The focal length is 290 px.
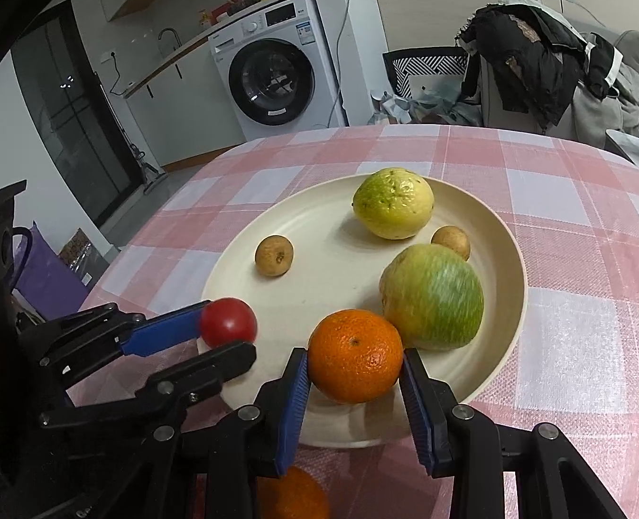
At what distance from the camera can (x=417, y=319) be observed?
115 millimetres

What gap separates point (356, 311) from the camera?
4.67 inches

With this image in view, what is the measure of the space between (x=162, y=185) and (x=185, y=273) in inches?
90.77

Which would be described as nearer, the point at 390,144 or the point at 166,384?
the point at 166,384

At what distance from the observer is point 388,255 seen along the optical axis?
18.8 centimetres

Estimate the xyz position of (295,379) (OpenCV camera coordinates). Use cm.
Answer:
(-0.9, 4.2, 9.6)

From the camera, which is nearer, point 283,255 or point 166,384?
point 166,384

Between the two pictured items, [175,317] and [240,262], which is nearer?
[175,317]

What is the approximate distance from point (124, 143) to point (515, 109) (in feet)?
8.367

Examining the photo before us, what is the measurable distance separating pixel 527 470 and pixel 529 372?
7.7 centimetres

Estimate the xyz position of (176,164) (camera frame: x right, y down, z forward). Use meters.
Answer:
(-1.198, -0.798, 2.119)

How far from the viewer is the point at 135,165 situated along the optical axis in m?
2.000

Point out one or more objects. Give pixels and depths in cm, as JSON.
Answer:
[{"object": "orange", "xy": [356, 356], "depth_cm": 10.1}, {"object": "pink checked counter", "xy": [601, 291], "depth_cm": 11.8}, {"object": "big green fruit", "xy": [433, 299], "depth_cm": 11.2}]

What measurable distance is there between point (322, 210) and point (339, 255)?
0.049 meters

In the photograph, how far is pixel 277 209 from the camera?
9.10 inches

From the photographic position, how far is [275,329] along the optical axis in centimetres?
17.6

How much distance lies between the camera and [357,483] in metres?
0.102

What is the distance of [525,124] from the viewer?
2.357ft
